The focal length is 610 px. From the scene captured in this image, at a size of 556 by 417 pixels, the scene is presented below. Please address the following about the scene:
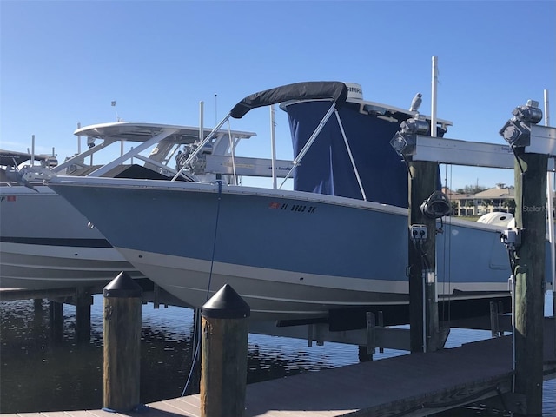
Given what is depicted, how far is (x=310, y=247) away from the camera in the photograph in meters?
7.76

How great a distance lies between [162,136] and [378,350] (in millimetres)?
6020

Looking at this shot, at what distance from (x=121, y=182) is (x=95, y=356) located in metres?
5.67

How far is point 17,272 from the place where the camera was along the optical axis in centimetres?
1209

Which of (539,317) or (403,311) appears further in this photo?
(403,311)

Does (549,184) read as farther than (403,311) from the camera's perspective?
No

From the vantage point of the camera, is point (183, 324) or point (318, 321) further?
point (183, 324)

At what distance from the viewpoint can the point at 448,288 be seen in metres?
8.76

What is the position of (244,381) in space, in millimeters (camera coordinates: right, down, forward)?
(-261, 1353, 4770)

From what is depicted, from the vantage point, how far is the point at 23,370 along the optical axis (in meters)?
10.5

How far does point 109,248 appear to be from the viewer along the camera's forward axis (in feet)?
38.1

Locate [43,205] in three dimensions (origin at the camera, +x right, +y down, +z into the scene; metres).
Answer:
(-4.32, -0.06, 11.27)

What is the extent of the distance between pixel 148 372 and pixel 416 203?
5880 mm

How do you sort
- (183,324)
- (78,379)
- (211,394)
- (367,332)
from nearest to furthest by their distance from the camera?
(211,394)
(367,332)
(78,379)
(183,324)

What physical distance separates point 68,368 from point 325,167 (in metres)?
5.82

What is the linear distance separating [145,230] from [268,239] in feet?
4.91

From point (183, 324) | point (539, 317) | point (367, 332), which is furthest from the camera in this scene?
point (183, 324)

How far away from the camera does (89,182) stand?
23.3ft

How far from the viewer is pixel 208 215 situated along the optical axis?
7.36m

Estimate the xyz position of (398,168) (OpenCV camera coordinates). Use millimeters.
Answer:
(1809, -607, 9188)

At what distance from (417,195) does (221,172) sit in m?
4.25

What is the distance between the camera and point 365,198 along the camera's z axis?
8.47 meters

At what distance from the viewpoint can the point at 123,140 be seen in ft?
41.9
